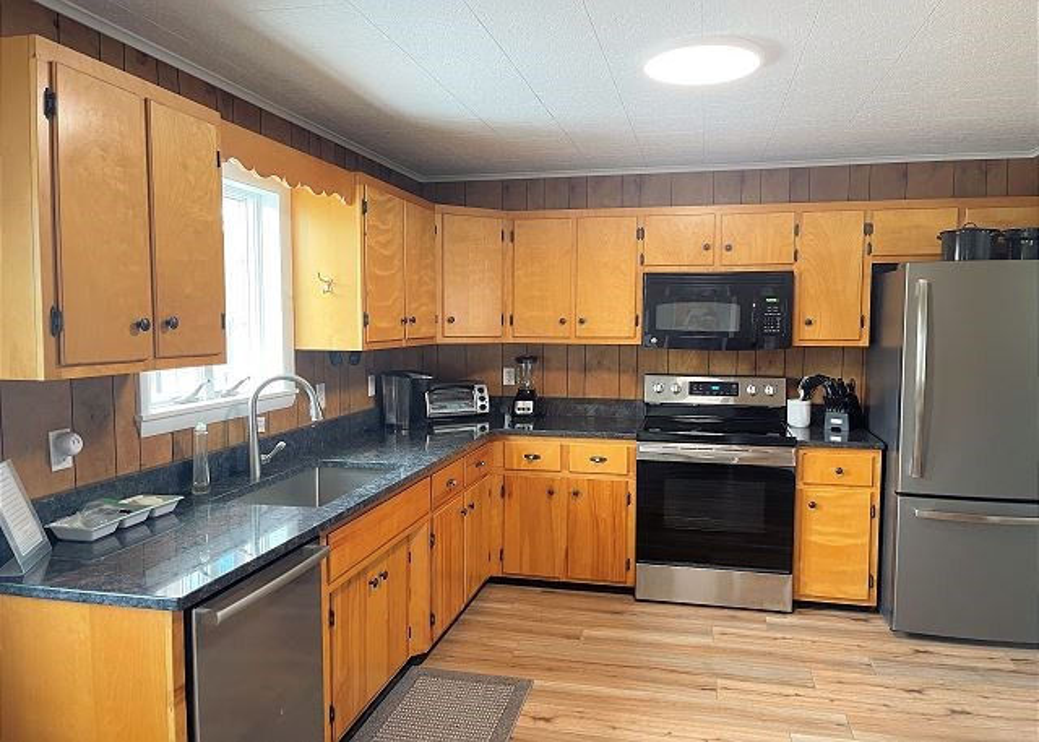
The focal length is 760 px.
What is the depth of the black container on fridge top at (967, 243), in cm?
333.4
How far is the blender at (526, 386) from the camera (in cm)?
434.0
